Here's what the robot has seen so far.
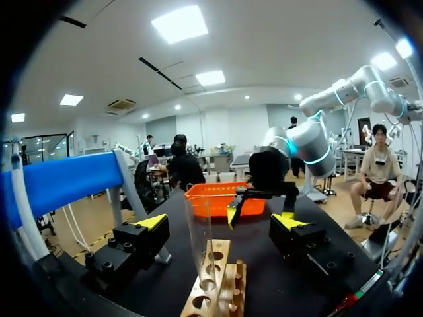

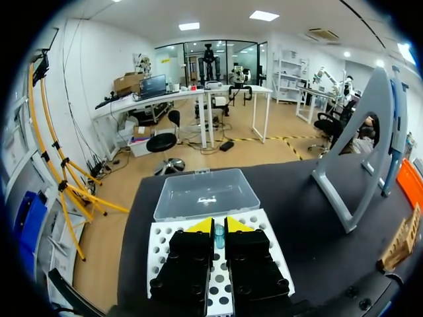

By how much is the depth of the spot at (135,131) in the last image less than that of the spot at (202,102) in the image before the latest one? 278cm
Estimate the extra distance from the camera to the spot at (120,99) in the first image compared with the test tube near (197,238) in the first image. 264cm
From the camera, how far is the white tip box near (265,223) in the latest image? 13cm
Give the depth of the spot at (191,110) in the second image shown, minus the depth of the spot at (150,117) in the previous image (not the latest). -163cm
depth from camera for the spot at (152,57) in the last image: 345cm
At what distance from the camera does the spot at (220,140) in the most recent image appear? 197cm
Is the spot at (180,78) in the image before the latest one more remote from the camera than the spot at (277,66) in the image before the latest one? yes
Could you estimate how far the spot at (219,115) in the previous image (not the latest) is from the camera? 493cm
